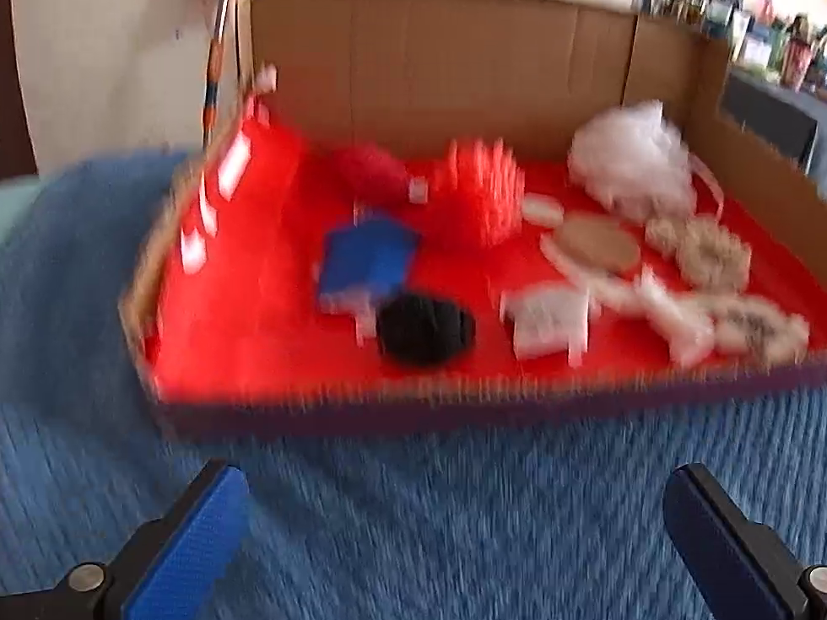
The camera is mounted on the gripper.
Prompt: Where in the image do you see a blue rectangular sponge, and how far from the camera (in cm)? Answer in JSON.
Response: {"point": [370, 264], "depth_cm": 24}

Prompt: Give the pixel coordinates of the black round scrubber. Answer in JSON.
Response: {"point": [424, 327]}

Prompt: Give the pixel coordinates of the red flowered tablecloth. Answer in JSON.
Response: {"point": null}

